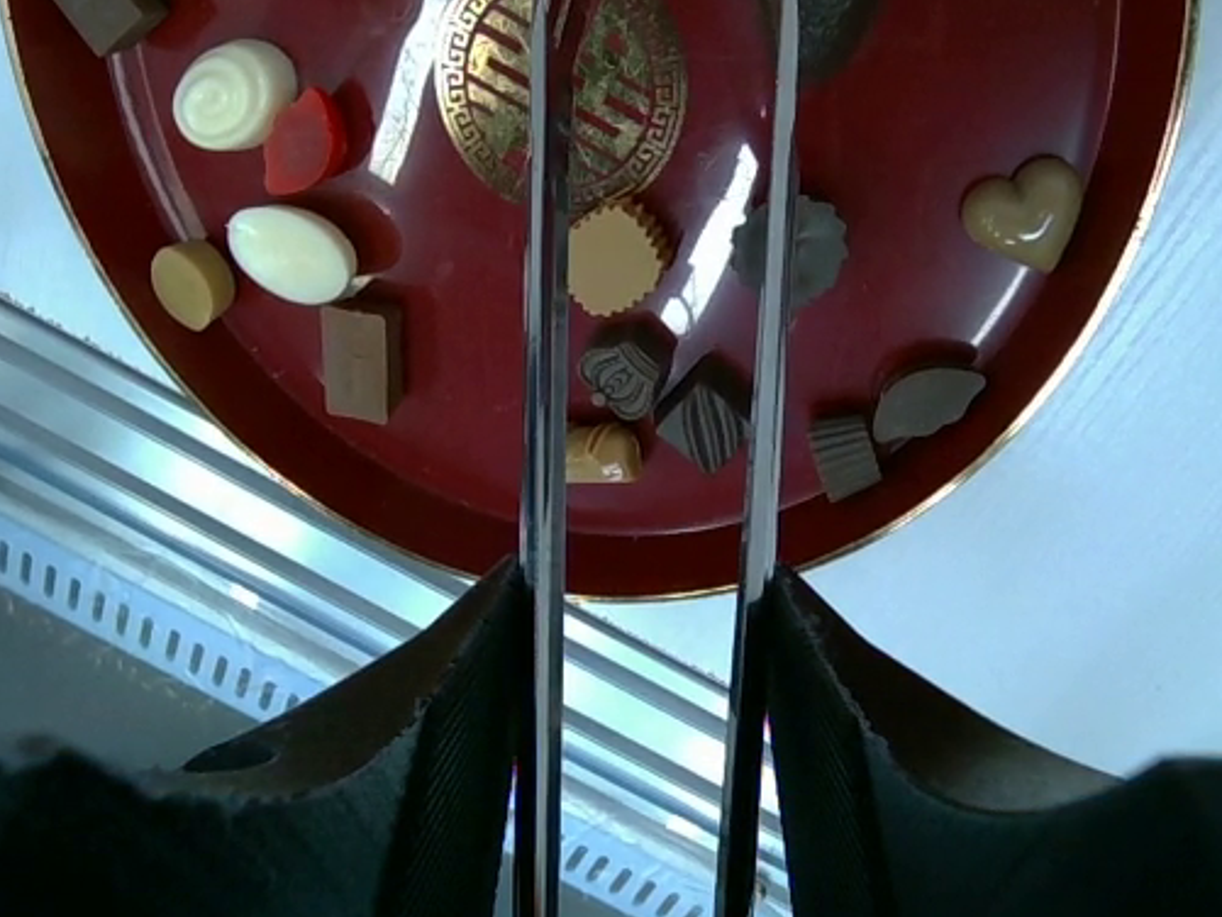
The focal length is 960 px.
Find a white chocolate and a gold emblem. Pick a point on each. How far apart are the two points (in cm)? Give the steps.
White chocolate: pixel (286, 249), depth ~ 27.6 cm
Gold emblem: pixel (628, 62), depth ~ 24.9 cm
Gap in the image plane ~ 10.9 cm
Depth gap = 27.6 - 24.9 = 2.7 cm
Distance = sqrt(gap in the image plane**2 + depth gap**2) = sqrt(10.9**2 + 2.7**2) = 11.2 cm
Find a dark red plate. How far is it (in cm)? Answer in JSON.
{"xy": [1030, 35], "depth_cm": 22.8}
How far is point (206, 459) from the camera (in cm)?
34.4
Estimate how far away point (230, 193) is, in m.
0.289
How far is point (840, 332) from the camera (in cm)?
27.1
